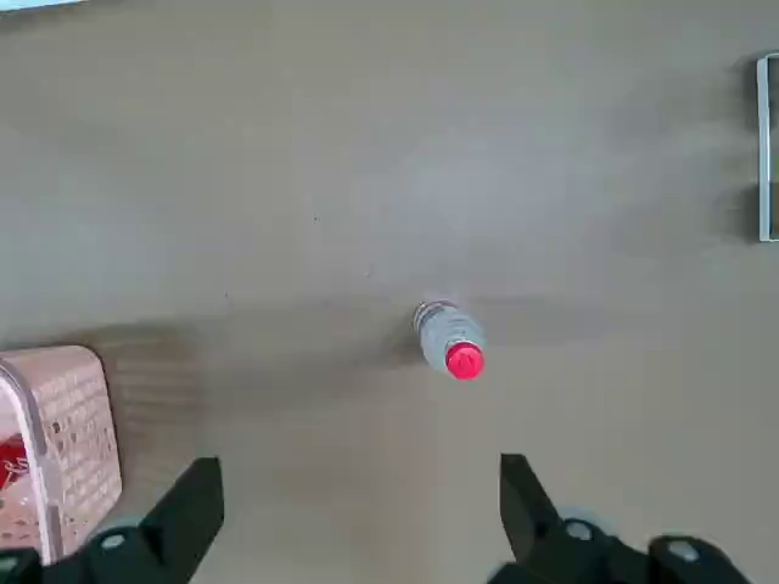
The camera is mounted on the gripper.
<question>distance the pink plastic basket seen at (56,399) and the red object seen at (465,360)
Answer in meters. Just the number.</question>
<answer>0.450</answer>
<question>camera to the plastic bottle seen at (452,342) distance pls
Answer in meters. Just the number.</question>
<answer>0.420</answer>
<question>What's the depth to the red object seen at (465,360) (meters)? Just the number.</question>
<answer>0.406</answer>
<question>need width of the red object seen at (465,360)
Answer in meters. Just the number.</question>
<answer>0.033</answer>
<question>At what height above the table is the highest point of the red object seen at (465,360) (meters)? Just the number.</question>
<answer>0.211</answer>
